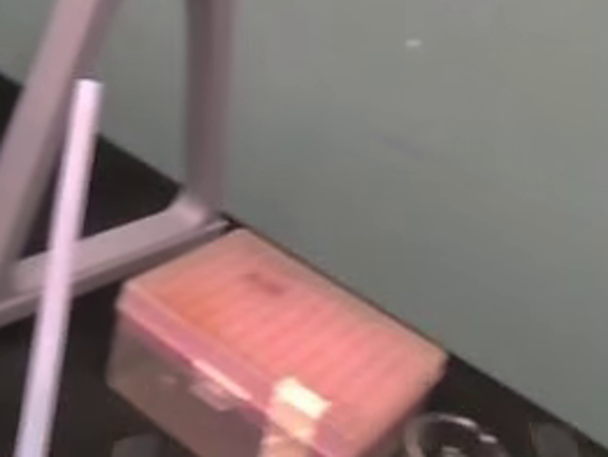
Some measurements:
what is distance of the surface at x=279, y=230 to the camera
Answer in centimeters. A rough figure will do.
90
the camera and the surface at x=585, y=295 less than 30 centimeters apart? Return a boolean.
False
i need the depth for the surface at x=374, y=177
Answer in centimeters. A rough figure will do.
82
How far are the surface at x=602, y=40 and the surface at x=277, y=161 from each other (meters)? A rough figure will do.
0.33
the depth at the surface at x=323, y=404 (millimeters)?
348
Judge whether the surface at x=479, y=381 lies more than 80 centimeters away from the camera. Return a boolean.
False
